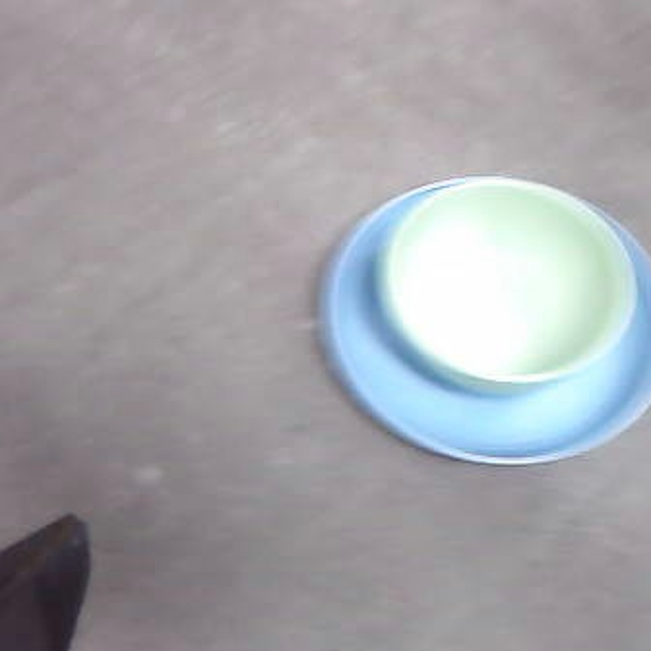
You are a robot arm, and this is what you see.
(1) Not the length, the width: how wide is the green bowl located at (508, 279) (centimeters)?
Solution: about 13.1 cm
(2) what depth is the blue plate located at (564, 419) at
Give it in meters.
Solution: about 0.492 m
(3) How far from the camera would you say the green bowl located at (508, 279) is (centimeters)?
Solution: about 54.6 cm
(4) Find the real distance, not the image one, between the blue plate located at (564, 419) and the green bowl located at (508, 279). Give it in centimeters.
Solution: about 10.1 cm
